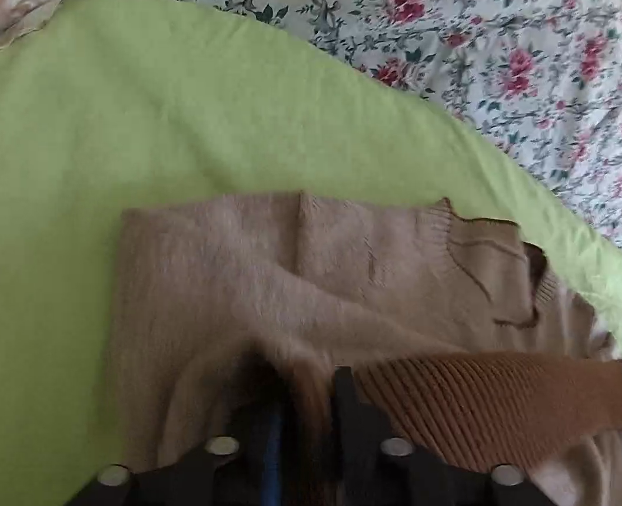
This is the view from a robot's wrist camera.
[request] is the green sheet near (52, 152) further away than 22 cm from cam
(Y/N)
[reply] N.
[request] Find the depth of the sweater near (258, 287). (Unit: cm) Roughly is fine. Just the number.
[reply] 14
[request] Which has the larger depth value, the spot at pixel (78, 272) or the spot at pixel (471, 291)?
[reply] spot at pixel (471, 291)
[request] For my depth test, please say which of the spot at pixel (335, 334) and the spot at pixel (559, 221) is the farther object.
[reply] spot at pixel (559, 221)
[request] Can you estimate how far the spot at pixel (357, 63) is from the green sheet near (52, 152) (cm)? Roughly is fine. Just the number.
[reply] 26
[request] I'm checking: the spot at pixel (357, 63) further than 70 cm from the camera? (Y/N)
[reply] N.
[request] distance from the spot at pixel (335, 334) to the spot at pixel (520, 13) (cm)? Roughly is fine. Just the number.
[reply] 31
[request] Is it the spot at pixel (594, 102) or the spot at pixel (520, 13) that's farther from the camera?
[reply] spot at pixel (594, 102)
